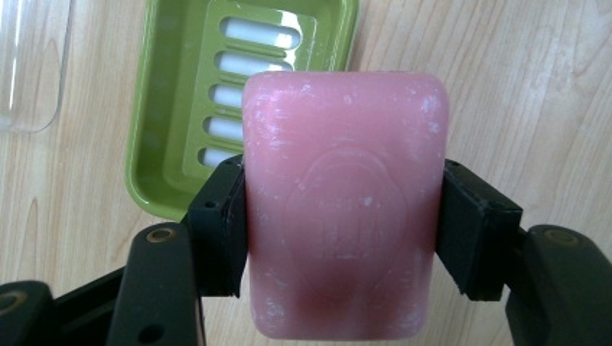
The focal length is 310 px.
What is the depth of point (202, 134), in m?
0.17
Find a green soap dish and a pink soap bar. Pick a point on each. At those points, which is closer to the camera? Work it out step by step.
Green soap dish: at (215, 41), depth: about 16.1 cm
Pink soap bar: at (345, 129), depth: about 6.5 cm
Comparison: 6.5 < 16.1
Closer: pink soap bar
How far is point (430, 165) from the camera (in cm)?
6.8
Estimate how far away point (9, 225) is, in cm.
20.2
